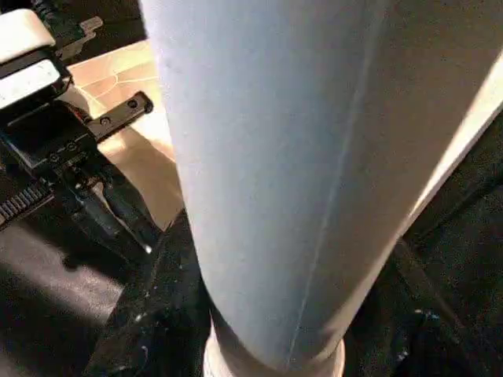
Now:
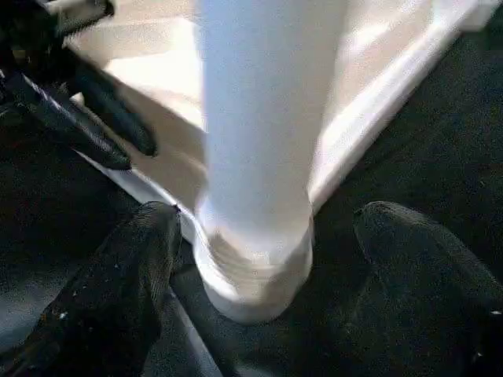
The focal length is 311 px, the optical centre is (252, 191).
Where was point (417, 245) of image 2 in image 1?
on the gripper
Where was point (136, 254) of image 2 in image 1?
on the gripper
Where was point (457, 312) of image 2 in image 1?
on the gripper
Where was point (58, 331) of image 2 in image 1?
on the gripper
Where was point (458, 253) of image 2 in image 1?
on the gripper
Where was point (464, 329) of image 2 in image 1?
on the gripper
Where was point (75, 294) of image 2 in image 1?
on the gripper
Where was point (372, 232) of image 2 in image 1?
on the gripper
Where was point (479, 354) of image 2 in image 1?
on the gripper
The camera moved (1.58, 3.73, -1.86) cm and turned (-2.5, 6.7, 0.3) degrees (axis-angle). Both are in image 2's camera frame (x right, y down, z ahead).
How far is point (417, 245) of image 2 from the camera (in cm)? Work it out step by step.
Match in image 1: it moves with the camera, so can't triangulate
Depth by eye ≈ 7.3 cm
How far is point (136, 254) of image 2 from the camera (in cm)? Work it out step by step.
Match in image 1: it moves with the camera, so can't triangulate
Depth by eye ≈ 6.8 cm
